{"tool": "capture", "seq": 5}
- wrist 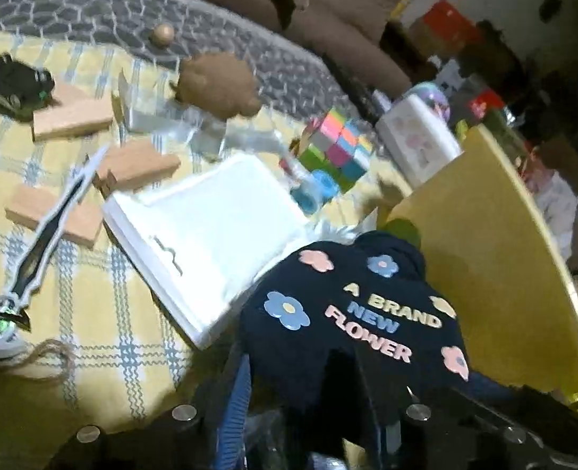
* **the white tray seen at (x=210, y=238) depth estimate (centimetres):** 17.7
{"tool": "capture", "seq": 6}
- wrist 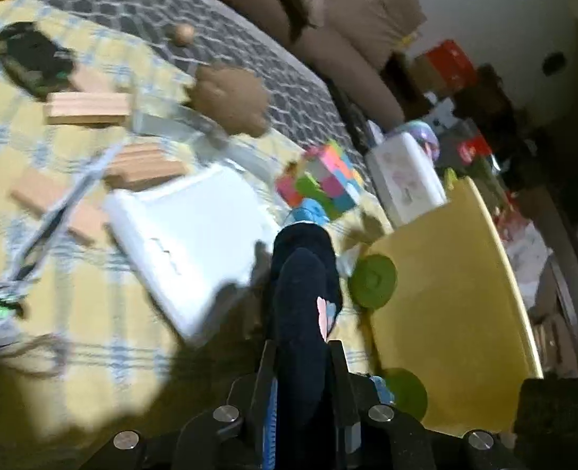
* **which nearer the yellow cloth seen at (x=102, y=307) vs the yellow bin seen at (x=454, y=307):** yellow cloth
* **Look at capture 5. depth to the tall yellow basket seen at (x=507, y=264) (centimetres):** 20.0
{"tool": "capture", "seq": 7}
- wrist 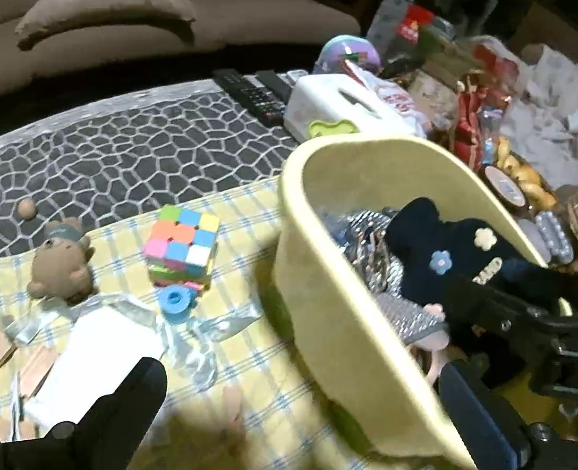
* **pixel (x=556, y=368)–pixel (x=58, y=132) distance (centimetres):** 57.2
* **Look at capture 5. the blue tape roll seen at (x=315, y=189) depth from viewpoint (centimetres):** 25.2
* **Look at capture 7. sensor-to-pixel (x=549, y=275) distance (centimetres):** 17.2
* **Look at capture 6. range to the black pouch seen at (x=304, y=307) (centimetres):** 11.5
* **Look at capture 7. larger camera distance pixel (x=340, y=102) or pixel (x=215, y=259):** pixel (x=340, y=102)
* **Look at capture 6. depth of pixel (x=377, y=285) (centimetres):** 30.1
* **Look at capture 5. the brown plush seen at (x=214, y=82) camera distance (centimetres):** 20.1
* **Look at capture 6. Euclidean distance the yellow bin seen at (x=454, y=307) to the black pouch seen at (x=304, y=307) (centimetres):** 18.1
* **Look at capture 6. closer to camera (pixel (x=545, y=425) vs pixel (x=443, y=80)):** pixel (x=545, y=425)
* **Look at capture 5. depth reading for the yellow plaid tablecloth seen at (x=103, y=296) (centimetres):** 13.1
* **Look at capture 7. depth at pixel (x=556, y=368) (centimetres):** 8.0
